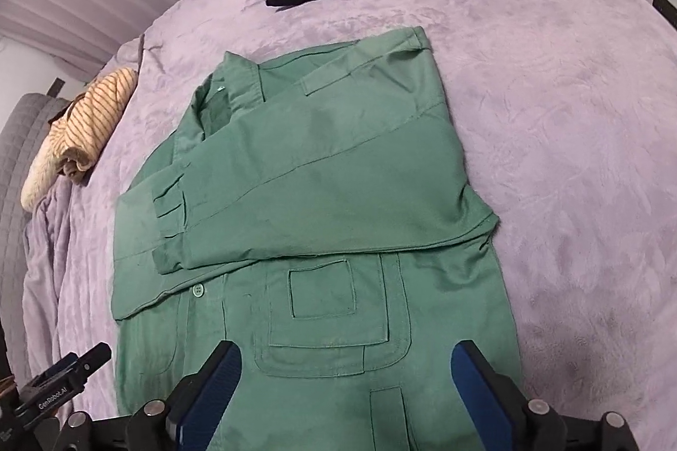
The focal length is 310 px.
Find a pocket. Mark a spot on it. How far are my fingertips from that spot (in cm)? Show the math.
Where the fingertips would meet: pixel (349, 348), depth ≈ 12.9 cm
Pocket: pixel (338, 311), depth ≈ 22.6 cm
Forward = object depth - fingertip depth = 22.6 - 12.9 = 9.7 cm
Right of the fingertips ≈ -0.7 cm
Down from the fingertips ≈ -0.2 cm
Total distance = sqrt(forward^2 + right^2 + down^2) = sqrt(9.7^2 + (-0.7)^2 + (-0.2)^2) = 9.7 cm
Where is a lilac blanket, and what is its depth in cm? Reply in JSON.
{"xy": [568, 104], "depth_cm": 16.4}
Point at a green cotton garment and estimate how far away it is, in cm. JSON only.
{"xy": [308, 220], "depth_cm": 24.2}
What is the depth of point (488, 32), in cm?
20.3
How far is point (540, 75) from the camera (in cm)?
17.7
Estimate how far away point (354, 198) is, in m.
0.231
